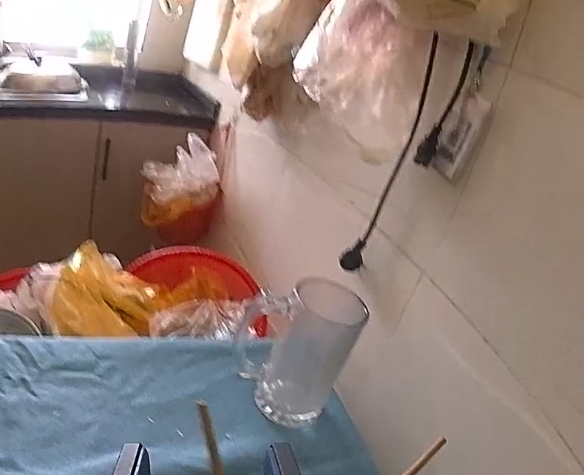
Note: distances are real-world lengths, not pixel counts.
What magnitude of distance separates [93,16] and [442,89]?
5.011 feet

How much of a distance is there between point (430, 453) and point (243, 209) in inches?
36.73

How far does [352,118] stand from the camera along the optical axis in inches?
24.56

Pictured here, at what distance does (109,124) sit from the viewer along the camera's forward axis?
123.8cm

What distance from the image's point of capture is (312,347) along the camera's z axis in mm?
444

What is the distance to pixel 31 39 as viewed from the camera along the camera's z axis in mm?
1479

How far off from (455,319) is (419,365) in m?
0.088

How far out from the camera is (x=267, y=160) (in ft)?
3.433

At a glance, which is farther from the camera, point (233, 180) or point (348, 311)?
point (233, 180)

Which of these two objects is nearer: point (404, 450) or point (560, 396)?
point (560, 396)

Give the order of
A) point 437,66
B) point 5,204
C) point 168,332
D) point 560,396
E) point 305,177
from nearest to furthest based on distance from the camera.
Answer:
point 560,396 → point 437,66 → point 168,332 → point 305,177 → point 5,204

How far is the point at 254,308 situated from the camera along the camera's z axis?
454 millimetres

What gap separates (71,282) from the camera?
0.731 meters

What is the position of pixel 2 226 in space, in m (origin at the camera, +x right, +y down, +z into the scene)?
(-0.891, -0.073, 1.222)

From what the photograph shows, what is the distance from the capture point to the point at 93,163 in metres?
1.270

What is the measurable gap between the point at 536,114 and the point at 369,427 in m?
0.507

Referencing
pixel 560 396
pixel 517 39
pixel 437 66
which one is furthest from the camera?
pixel 437 66

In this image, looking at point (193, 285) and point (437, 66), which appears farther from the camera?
point (193, 285)

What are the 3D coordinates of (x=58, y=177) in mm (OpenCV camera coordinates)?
(-687, -208, 1243)

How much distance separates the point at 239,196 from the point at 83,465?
2.940 feet

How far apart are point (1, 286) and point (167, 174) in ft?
1.799

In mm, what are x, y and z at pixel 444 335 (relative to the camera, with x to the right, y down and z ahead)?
(200, 117, 557)

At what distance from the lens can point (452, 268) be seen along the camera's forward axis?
0.561 meters
